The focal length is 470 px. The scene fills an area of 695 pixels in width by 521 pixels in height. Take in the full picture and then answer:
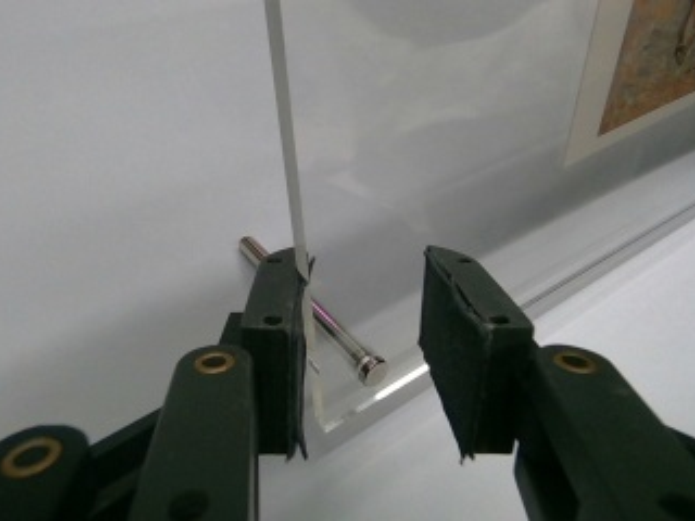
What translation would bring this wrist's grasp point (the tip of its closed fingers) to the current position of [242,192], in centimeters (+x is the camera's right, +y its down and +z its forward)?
(-4.1, -3.3, 5.9)

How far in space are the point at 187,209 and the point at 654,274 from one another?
181mm

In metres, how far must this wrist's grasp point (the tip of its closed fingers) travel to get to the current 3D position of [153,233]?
0.08

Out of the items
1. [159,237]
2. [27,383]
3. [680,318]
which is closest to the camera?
[27,383]

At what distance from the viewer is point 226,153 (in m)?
0.18

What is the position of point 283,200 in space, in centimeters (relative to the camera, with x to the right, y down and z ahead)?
(-2.4, -2.2, 17.5)

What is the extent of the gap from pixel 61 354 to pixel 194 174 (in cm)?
7.8

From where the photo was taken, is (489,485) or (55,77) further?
(55,77)

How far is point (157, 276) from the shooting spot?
0.15m

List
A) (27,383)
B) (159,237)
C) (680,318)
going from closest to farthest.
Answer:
(27,383) → (159,237) → (680,318)

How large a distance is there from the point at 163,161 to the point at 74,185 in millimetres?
32

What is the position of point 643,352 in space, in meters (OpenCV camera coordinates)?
(0.103, 0.032, 0.170)

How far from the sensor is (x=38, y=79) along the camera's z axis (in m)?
0.18

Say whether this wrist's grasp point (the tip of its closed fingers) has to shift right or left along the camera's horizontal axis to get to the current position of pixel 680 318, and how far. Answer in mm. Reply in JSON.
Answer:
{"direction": "right", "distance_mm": 122}

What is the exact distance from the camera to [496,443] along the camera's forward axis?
0.266ft

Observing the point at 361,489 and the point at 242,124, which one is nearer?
the point at 361,489

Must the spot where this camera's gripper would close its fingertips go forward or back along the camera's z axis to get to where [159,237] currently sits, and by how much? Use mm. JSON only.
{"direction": "forward", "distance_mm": 42}

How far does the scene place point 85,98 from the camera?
0.18 meters

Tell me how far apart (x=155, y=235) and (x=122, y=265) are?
1.5cm

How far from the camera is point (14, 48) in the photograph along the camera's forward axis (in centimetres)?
19.0

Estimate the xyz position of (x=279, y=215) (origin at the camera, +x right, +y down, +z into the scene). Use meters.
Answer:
(-0.025, -0.016, 0.171)

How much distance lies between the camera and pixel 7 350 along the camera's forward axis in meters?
0.13

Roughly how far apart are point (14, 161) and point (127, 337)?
0.08 meters

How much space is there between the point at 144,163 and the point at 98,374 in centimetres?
8.1

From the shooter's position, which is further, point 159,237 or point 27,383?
point 159,237

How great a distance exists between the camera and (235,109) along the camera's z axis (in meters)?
0.20

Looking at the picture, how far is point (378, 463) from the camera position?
131 mm
